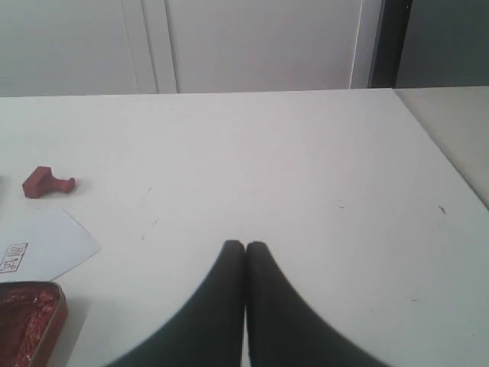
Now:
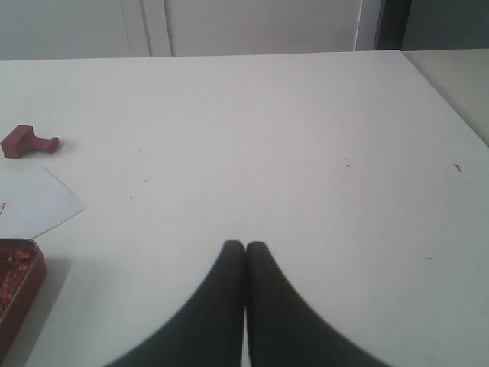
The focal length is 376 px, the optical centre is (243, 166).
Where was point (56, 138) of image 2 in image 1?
[72, 179]
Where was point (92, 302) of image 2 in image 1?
[109, 341]
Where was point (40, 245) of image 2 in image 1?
[62, 287]
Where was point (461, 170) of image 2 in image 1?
[445, 213]
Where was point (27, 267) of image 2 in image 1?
[52, 309]
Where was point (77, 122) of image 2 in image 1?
[91, 162]
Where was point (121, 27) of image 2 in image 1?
[130, 63]
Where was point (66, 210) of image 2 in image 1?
[84, 251]
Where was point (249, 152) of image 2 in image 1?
[251, 193]
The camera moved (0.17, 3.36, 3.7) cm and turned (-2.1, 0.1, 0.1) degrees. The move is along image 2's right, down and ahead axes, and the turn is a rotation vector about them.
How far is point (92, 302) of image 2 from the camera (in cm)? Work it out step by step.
Same point in image 1: (109, 341)
Lens distortion: small
Corrected for the turn = (109, 341) rotated by (2.1, -0.1, -0.1) degrees = (111, 325)
Parallax in y = 325 - 302 = 23 px
Pixels from centre = 325 - 166 = 159 px
Depth = (focal length * move down - pixels from centre * move ahead) / parallax = (376 * 3.36 - 159 * 3.7) / 23 = (1263.36 - 588.3) / 23 = 675.06 / 23 = 29.4 cm
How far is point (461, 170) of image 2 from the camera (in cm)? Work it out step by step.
Same point in image 1: (445, 213)
Lens distortion: small
Corrected for the turn = (445, 213) rotated by (2.1, -0.1, -0.1) degrees = (443, 199)
Parallax in y = 199 - 170 = 29 px
Pixels from centre = 199 - 166 = 33 px
Depth = (focal length * move down - pixels from centre * move ahead) / parallax = (376 * 3.36 - 33 * 3.7) / 29 = (1263.36 - 122.1) / 29 = 1141.26 / 29 = 39.4 cm
